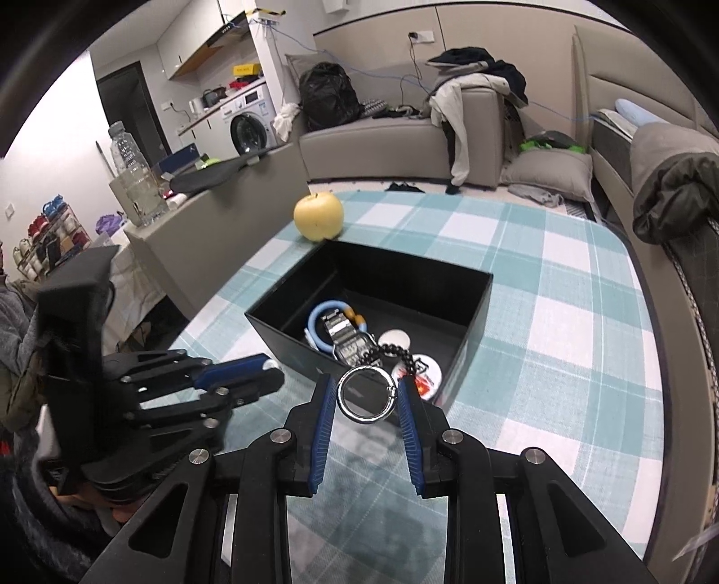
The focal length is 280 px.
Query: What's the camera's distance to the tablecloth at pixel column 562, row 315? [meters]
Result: Roughly 0.238 m.
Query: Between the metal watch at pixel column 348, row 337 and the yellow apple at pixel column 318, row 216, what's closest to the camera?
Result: The metal watch.
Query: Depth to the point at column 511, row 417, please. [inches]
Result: Roughly 7.3 in.
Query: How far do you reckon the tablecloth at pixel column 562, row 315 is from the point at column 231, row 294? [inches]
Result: Roughly 16.9 in.
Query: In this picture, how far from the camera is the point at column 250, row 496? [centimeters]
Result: Roughly 5.1 cm.
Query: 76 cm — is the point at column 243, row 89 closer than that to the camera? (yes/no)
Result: No.
